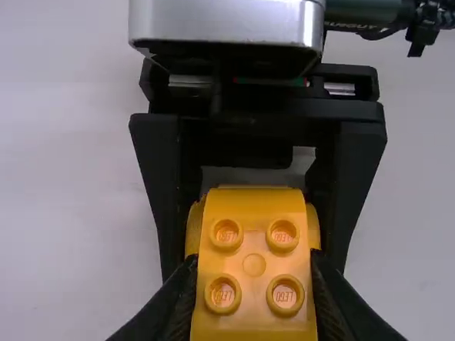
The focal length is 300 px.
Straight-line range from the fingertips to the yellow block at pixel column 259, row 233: 1.3cm.
